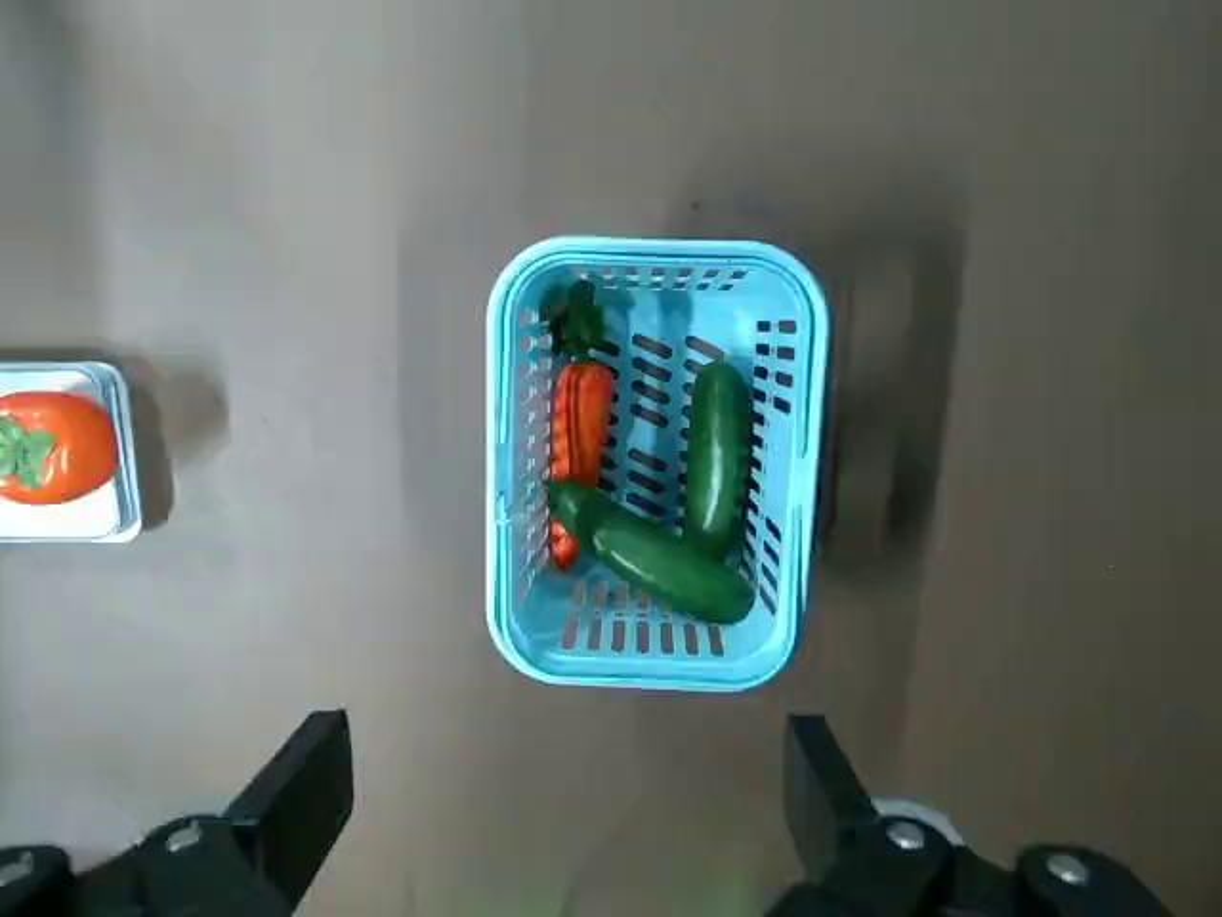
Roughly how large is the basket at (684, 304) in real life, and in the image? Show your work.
Real span ≈ 26.9 cm
Edge pixels: (648, 687), (661, 240)
Apparent span = √((661 − 648)² + (687 − 240)²) = 447 px
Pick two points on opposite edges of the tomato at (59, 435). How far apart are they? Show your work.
Real span ≈ 7.8 cm
Edge pixels: (59, 392), (59, 501)
Apparent span = 501 − 392 = 109 px
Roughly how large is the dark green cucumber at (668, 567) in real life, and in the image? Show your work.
Real span ≈ 16.5 cm
Edge pixels: (548, 498), (746, 613)
Apparent span = √((746 − 548)² + (613 − 498)²) = 229 px
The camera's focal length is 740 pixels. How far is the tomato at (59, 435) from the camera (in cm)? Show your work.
Distance = focal length × real span ÷ apparent span = 740 × 7.8 ÷ 109 = 53.0 cm
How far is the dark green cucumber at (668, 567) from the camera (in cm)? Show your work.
Distance = focal length × real span ÷ apparent span = 740 × 16.5 ÷ 229 = 53.3 cm
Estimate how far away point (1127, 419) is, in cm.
57.5
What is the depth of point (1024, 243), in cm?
55.4
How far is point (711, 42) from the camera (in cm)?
53.7
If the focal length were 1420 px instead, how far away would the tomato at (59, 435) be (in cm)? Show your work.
Distance = focal length × real span ÷ apparent span = 1420 × 7.8 ÷ 109 = 101.6 cm
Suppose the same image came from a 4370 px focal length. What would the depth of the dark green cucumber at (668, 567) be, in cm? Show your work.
Distance = focal length × real span ÷ apparent span = 4370 × 16.5 ÷ 229 = 314.9 cm
